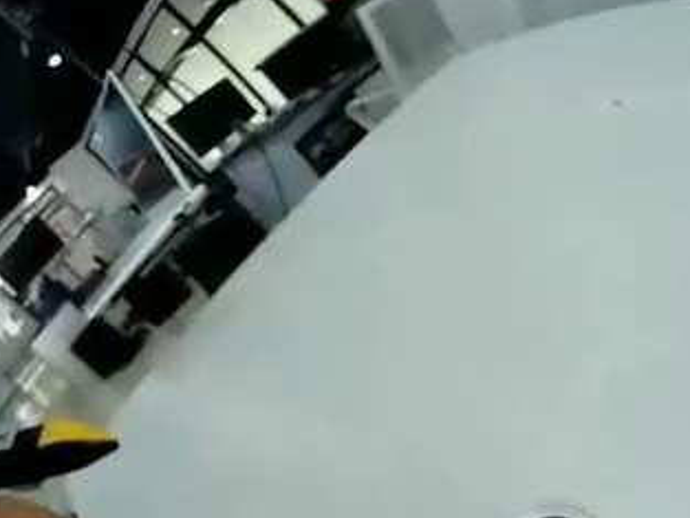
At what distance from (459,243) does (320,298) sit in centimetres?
13.5

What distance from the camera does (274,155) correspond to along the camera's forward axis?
7.161ft

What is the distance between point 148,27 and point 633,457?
499.4 cm

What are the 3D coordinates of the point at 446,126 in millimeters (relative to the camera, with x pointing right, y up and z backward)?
(144, 190, -628)

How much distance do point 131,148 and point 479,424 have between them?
741 mm

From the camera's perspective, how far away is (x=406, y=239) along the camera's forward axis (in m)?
0.411

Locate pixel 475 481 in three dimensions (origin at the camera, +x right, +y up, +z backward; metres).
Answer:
(0.060, -0.091, -0.180)

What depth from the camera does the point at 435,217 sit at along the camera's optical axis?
414 mm

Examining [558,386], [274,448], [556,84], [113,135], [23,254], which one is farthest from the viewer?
[23,254]

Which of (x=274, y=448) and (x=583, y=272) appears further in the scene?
(x=274, y=448)

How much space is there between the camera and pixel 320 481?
230mm

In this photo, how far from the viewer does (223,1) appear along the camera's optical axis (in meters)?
3.517

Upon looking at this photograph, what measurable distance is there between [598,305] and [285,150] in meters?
2.077

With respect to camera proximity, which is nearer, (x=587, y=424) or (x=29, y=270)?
(x=587, y=424)

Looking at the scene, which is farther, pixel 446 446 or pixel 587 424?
pixel 446 446

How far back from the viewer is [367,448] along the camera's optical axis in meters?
0.232

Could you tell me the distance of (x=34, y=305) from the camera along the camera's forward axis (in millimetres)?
3463

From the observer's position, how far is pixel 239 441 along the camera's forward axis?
0.303 m

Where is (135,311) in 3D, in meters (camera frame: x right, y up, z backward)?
(-1.769, -0.398, -3.668)

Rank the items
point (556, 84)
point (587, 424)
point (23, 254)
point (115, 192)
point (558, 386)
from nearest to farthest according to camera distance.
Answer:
point (587, 424), point (558, 386), point (556, 84), point (23, 254), point (115, 192)

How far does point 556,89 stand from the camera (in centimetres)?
52.1

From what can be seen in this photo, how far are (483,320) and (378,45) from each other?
1.519 m

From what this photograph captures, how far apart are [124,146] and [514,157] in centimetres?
65.8
